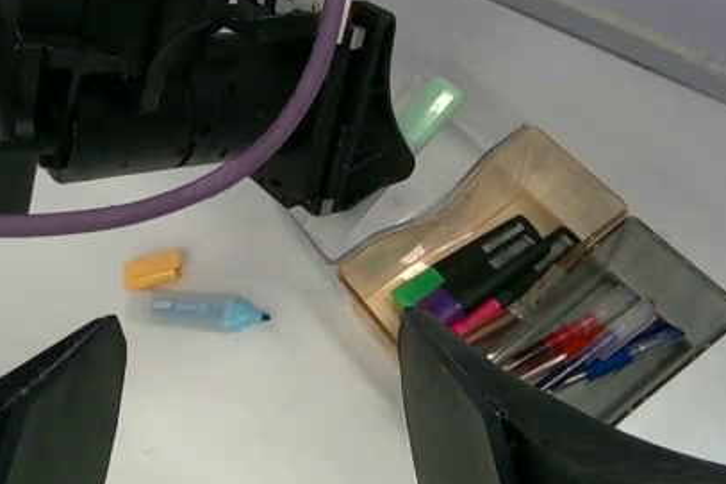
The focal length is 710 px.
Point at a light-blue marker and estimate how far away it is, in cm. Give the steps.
Location: (200, 311)
Edge pixels: (150, 309), (267, 314)
Size in the image = √((267 − 150)² + (314 − 309)²) = 117 px
Real size ≈ 8.4 cm
Depth = focal length × real size / size in the image = 710 × 8.4 / 117 = 51.0 cm
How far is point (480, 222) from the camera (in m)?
0.487
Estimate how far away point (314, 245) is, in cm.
49.8
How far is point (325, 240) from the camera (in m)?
0.500
